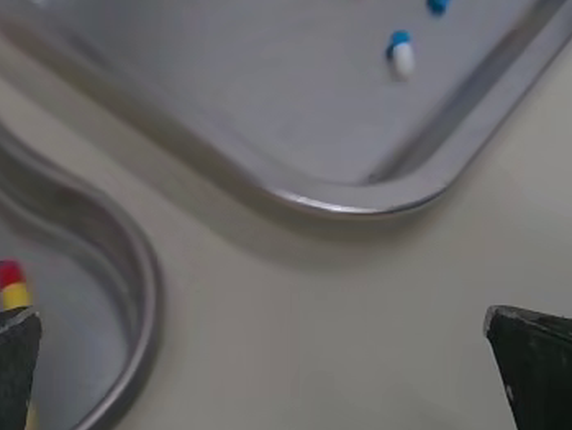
hey which is further back, the spot at (120, 89) or the spot at (58, 429) Answer: The spot at (120, 89).
In this picture, how far from the camera is the spot at (385, 356)? (in millimeters) Answer: About 190 mm.
How far back from the lens is the spot at (69, 30)? (in millimeters) Answer: About 223 mm.
